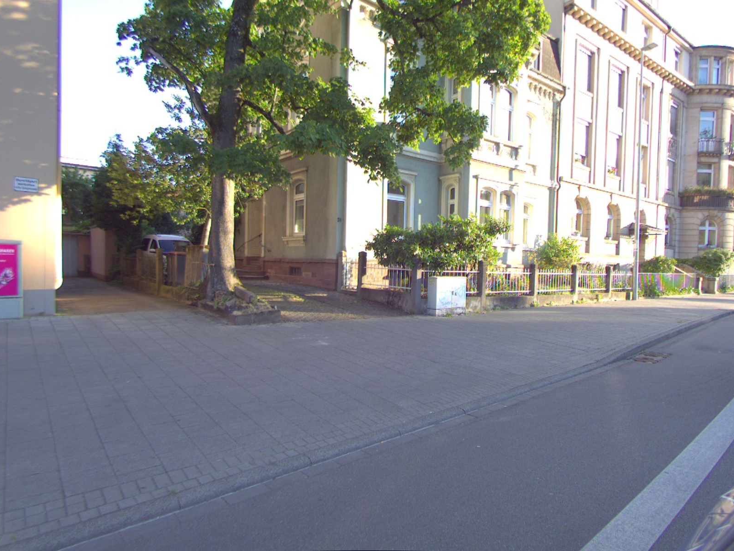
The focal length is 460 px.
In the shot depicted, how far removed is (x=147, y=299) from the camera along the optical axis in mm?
12037

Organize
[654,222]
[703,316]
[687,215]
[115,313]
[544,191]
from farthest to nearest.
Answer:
[687,215], [654,222], [544,191], [703,316], [115,313]

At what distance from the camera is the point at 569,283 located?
17063 millimetres

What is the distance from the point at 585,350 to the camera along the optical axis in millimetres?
8210

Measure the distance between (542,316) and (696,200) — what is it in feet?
89.3

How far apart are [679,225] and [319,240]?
1121 inches

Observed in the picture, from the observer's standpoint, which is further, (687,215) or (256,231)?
(687,215)

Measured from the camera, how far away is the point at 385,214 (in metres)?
15.5

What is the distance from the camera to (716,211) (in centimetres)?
3108

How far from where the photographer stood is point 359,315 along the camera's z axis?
10750 mm

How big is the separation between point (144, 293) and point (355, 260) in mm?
6638

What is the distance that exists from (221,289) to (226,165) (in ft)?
9.06

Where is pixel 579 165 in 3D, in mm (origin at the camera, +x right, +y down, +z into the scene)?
(10874, -5401, 23171)

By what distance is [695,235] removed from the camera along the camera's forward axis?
31408mm

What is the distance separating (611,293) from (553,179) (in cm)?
642

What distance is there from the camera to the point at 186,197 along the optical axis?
13.3 metres

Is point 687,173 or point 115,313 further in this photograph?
point 687,173

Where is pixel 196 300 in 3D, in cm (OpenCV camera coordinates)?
(-397, 55, 1063)

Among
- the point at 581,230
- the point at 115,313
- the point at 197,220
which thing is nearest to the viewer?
the point at 115,313

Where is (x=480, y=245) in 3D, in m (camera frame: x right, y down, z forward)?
(3.18, -0.80, 12.71)

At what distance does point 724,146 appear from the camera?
1240 inches

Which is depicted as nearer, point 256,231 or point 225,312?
point 225,312

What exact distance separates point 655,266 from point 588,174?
552 cm
